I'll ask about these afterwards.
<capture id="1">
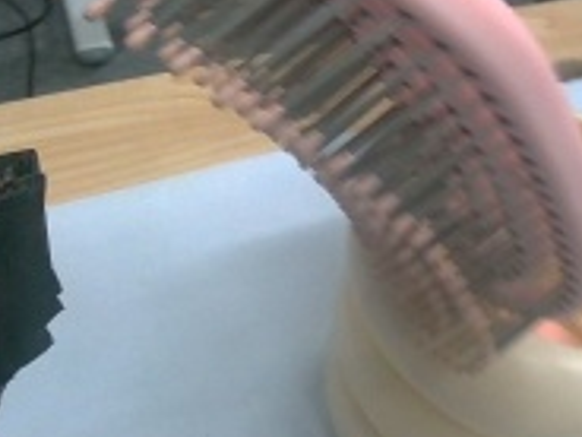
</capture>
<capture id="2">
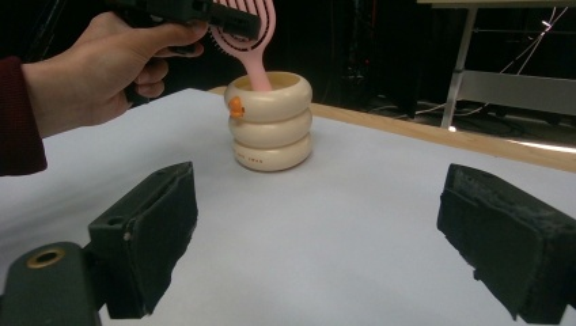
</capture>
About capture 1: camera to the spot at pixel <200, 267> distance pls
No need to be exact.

Approximately 0.27 meters

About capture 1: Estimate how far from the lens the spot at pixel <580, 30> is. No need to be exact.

Approximately 0.44 meters

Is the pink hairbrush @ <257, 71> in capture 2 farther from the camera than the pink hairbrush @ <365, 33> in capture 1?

Yes

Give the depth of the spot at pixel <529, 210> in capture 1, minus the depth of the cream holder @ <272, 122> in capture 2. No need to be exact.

-0.23 meters

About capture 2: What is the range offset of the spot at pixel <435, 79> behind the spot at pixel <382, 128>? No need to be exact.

Approximately 1.20 meters

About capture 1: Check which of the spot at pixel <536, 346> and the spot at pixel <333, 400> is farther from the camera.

The spot at pixel <333, 400>

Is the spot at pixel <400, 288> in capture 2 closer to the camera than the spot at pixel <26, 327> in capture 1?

No

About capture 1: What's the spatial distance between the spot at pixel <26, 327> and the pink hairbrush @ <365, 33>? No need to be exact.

Approximately 0.05 meters

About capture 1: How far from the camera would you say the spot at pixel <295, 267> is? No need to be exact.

Approximately 0.27 meters

